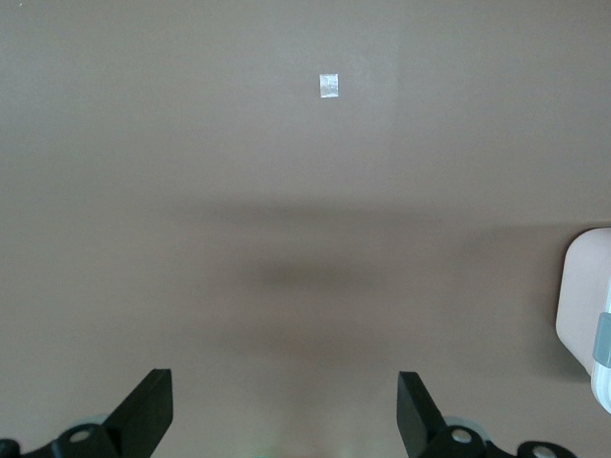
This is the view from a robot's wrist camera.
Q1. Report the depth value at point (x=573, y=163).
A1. 0.521 m

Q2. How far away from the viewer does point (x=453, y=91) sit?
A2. 0.506 m

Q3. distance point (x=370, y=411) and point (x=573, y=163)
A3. 0.496 m

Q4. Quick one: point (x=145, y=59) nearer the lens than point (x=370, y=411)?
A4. yes

